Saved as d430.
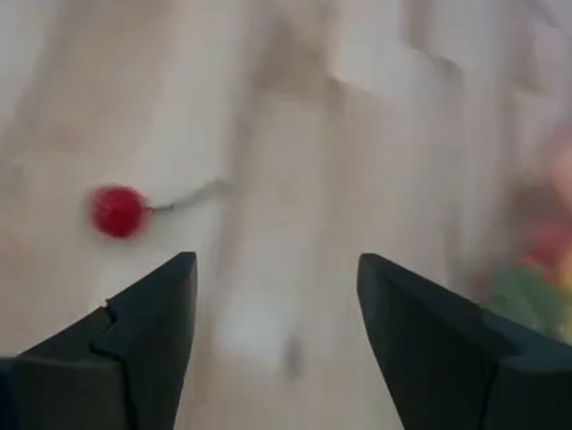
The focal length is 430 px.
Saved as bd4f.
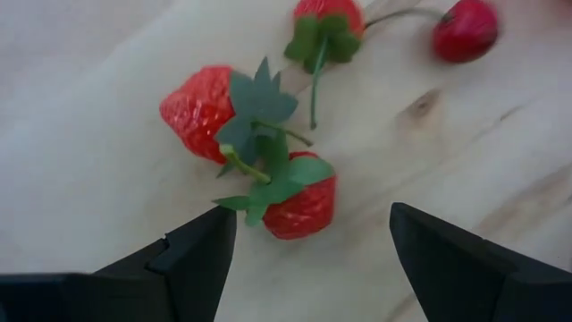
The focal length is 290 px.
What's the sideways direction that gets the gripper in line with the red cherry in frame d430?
Left.

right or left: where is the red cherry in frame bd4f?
Right.

